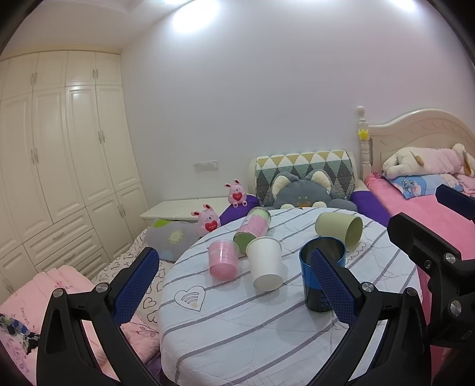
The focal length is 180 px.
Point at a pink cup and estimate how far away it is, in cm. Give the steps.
Location: (223, 258)
Endpoints: (208, 261), (238, 259)
Size in the image = √((238 − 208)² + (261 − 259)²) = 30 px
Physical size ≈ 6.0 cm
Distance from the camera = focal length × physical size / size in the image = 180 × 6.0 / 30 = 36.0 cm
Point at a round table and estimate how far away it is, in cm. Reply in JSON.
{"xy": [237, 332], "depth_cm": 22.1}
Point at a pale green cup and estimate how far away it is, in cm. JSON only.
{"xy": [341, 230], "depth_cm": 32.7}
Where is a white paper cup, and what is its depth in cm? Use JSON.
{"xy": [266, 263], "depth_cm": 30.0}
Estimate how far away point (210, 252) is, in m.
0.370
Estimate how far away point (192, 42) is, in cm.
120.1
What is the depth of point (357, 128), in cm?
101.5
